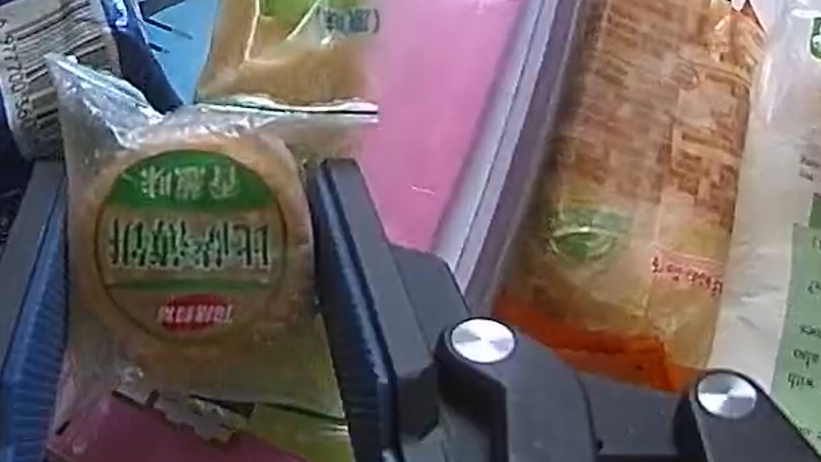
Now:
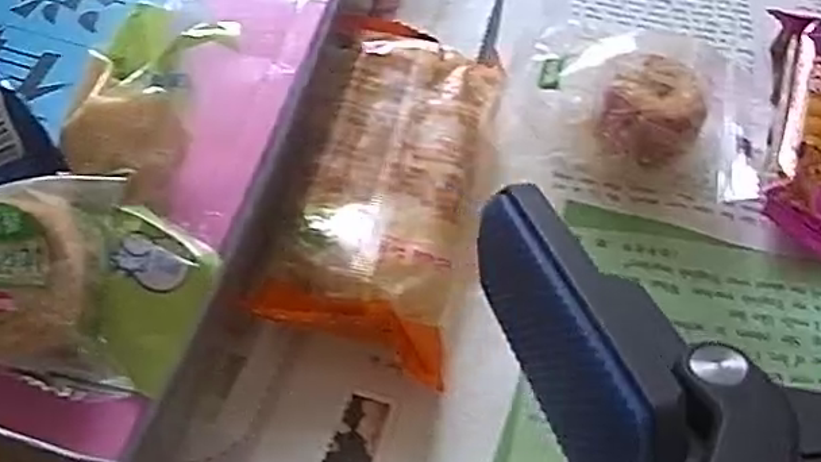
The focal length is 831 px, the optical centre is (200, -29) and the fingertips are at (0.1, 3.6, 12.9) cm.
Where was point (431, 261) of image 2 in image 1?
[708, 285]
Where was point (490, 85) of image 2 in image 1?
[758, 45]
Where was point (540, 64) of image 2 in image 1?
[807, 23]
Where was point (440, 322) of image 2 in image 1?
[707, 364]
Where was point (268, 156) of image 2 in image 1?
[498, 113]
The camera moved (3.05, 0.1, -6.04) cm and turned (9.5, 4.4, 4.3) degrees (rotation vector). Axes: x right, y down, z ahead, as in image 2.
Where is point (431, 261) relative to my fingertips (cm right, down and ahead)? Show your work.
In image 1: (708, 285)
Lens distortion: too large to triangulate
Estimated depth ≈ 17.0 cm
Right of the camera ≈ 5.1 cm
Down from the camera ≈ 6.4 cm
Offset = (right, down, depth) - fingertips = (5.1, 6.4, 17.0) - (0.1, 3.6, 12.9) = (5.0, 2.8, 4.1) cm
Between the fingers? no
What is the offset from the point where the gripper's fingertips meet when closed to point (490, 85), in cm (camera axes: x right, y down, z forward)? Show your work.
In image 1: (758, 45)
Lens distortion: too large to triangulate
Estimated depth ≈ 21.2 cm
Right of the camera ≈ 7.8 cm
Down from the camera ≈ 3.1 cm
Offset = (right, down, depth) - fingertips = (7.8, 3.1, 21.2) - (0.1, 3.6, 12.9) = (7.7, -0.5, 8.3) cm
Between the fingers? no
